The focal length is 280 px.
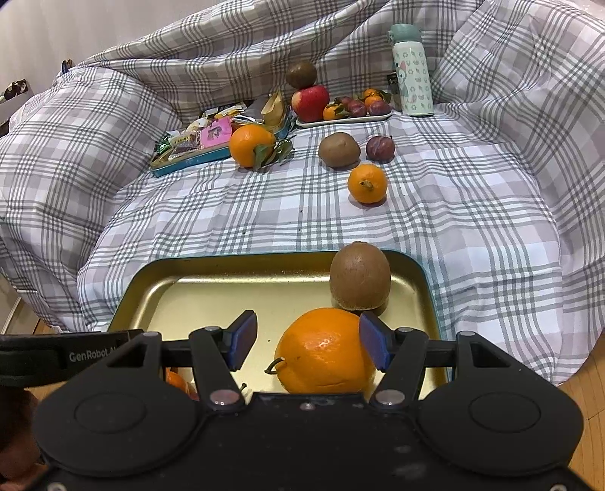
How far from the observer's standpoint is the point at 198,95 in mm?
572

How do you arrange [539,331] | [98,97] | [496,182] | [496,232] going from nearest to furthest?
[539,331] < [496,232] < [496,182] < [98,97]

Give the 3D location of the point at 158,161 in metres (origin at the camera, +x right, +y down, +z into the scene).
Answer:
(-0.307, -0.176, 0.496)

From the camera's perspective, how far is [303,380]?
0.450 feet

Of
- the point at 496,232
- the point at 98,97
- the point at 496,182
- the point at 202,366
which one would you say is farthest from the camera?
the point at 98,97

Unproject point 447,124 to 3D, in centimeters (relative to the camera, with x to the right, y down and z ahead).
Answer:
(24.4, -21.9, 42.4)

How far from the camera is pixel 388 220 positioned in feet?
0.93

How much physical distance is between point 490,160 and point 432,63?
0.903ft

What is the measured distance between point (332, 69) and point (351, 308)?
51.2cm

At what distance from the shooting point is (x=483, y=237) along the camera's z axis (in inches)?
9.60

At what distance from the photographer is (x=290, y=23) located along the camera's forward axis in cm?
46.7

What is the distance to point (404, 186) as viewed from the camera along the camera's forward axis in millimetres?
321

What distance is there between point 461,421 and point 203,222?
362mm

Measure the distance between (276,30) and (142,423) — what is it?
2.201 ft

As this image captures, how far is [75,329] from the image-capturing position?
1.255 feet

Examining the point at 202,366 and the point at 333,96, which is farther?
the point at 333,96

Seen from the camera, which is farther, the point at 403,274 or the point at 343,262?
the point at 403,274

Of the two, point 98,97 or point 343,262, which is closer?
point 343,262

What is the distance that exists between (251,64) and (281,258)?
459 millimetres

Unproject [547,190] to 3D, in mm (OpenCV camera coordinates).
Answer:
(313, -75, 270)

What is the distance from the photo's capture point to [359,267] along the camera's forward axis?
0.732 ft

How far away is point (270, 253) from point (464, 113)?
404 mm

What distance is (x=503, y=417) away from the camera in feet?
0.14
